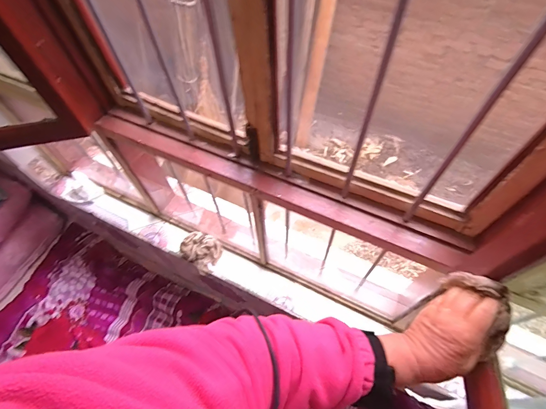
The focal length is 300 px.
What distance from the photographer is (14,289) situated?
4.692ft

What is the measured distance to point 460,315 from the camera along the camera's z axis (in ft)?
1.260

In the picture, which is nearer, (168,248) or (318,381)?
(318,381)

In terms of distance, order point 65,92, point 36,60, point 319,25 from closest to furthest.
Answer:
point 36,60
point 65,92
point 319,25

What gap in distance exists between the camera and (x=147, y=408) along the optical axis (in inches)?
7.04

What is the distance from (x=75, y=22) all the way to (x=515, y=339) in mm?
1367

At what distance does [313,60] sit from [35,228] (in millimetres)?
2272

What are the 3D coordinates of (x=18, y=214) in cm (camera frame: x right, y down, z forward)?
(-111.4, 4.5, 133.0)

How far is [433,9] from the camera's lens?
2.130 meters

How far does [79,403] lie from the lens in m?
0.162

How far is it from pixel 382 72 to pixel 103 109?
2.134 ft

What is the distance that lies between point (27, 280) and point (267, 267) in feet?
4.126

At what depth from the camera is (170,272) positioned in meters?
1.380

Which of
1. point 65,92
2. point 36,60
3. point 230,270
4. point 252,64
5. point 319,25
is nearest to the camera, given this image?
point 252,64

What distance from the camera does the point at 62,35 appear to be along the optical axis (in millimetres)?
602

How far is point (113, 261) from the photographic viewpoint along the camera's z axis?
4.712ft

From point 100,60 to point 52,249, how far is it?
126.6 centimetres

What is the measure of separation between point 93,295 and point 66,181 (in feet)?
1.687

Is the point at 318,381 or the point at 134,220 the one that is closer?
the point at 318,381

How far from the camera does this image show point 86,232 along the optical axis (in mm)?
1539

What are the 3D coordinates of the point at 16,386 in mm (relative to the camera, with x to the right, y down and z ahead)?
(-128, 91, 152)

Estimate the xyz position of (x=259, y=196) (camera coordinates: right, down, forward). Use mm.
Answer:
(-28, -17, 625)

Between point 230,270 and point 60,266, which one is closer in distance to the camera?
point 230,270
